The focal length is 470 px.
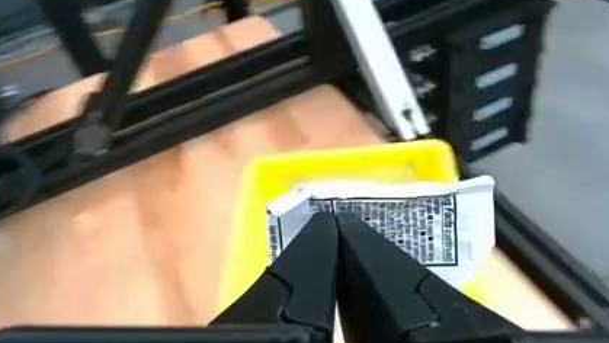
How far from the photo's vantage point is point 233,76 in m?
0.423

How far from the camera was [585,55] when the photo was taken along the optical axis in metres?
1.640

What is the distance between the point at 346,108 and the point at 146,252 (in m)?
0.192

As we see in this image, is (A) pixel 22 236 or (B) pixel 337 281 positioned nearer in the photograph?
(B) pixel 337 281

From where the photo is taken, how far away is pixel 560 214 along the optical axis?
3.939 ft

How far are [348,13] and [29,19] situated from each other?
315.2 cm

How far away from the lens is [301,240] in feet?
0.290

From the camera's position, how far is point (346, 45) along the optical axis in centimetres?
39.9

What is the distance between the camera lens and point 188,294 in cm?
28.8

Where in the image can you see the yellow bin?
(259,201)

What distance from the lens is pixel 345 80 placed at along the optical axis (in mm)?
411

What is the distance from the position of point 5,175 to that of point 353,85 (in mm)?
291

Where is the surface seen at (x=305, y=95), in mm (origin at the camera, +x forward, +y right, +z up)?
(411, 1, 67)

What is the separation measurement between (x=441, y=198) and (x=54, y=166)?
34.0 cm

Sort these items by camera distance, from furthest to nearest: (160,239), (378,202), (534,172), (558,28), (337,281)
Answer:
1. (558,28)
2. (534,172)
3. (160,239)
4. (378,202)
5. (337,281)

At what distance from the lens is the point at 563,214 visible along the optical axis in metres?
1.199

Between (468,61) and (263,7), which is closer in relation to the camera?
(468,61)

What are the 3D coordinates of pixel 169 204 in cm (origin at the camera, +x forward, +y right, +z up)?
(34.5, -9.9, -2.4)

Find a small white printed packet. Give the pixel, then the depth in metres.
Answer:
(414, 224), 0.114 metres
